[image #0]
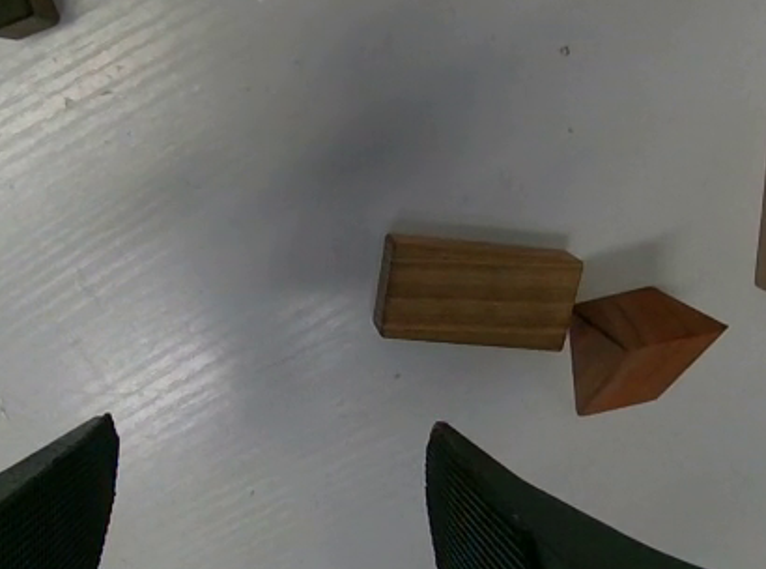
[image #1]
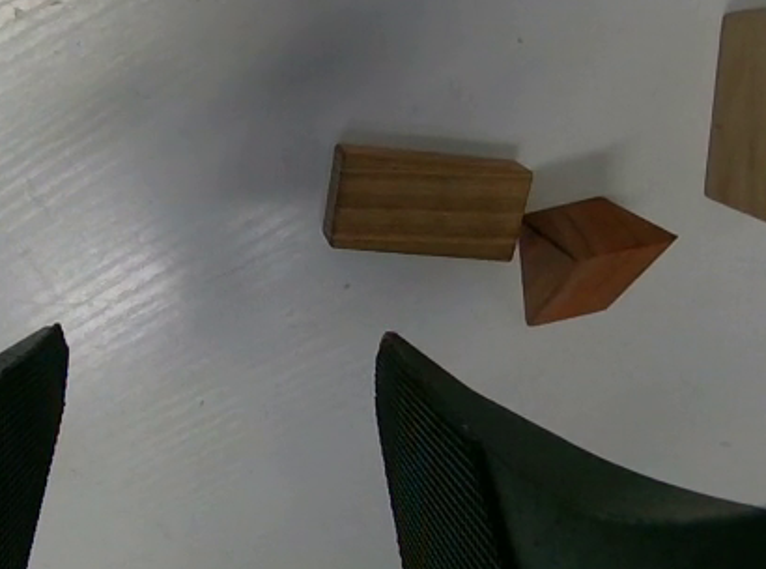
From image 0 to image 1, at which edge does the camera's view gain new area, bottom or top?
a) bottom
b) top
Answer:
a
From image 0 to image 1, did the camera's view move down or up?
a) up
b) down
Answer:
b
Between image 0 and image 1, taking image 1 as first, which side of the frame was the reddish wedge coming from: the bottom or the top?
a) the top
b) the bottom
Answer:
a
